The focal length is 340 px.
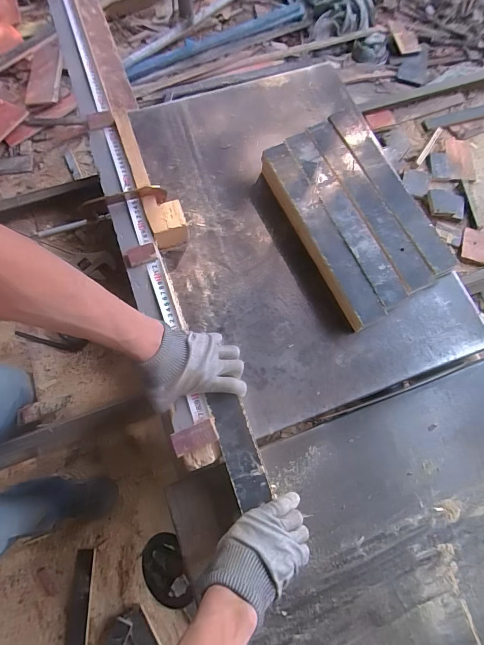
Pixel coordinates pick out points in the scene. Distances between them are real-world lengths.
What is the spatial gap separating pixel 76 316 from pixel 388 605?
57.3 centimetres

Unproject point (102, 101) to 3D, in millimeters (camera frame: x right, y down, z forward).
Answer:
(-273, -433, 663)

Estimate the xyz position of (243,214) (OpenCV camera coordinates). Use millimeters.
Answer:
(2, -213, 666)

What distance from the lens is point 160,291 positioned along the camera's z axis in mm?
550

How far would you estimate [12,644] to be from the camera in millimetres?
1077

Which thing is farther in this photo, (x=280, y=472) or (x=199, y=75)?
(x=199, y=75)

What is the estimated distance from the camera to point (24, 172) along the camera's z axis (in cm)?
153.3

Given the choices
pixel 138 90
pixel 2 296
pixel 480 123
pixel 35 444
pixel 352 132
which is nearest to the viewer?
pixel 2 296

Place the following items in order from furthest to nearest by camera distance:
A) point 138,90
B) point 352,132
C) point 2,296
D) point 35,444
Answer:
1. point 138,90
2. point 352,132
3. point 35,444
4. point 2,296

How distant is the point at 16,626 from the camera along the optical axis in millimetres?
1085

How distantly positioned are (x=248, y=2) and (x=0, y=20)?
51.36 inches

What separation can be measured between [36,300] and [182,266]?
34.3 cm

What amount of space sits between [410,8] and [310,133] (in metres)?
2.166

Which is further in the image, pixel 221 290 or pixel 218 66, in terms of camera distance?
pixel 218 66

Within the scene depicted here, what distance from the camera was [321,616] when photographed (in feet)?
1.568

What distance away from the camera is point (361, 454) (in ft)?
1.765

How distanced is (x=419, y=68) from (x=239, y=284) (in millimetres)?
2073

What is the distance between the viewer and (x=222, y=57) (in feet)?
5.553

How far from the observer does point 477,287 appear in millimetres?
701

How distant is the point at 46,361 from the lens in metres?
0.650

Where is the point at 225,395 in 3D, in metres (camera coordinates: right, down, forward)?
(-0.024, 0.109, 0.507)

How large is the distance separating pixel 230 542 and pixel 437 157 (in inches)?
35.24

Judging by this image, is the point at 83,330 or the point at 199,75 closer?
the point at 83,330
